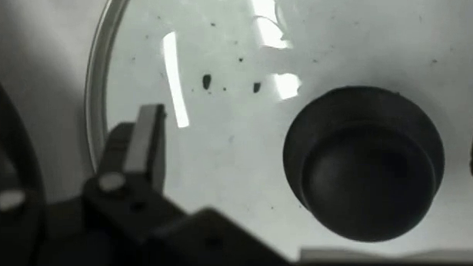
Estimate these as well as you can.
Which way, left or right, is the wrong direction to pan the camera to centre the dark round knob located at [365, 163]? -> Left
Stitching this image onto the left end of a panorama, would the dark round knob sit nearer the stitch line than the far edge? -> Yes
